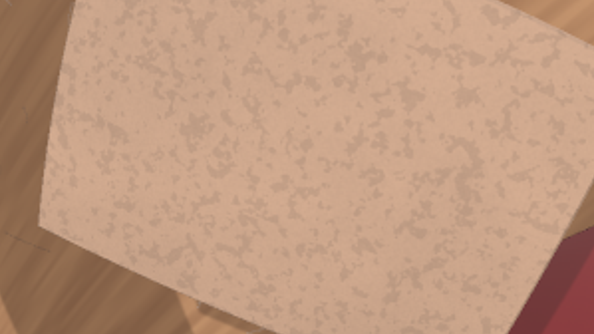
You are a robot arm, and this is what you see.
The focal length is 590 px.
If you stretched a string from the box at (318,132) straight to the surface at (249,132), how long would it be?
1.4 centimeters

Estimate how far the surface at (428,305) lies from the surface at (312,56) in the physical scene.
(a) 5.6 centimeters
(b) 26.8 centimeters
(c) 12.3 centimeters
a

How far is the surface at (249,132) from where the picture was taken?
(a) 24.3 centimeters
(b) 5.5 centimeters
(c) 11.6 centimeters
c

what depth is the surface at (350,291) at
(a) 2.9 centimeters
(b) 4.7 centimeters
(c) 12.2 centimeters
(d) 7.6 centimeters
c

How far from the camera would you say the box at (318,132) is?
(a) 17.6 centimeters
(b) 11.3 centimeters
b

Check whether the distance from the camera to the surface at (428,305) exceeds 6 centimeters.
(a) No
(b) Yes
b

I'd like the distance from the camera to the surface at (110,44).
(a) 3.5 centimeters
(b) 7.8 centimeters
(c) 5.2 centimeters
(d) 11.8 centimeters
d

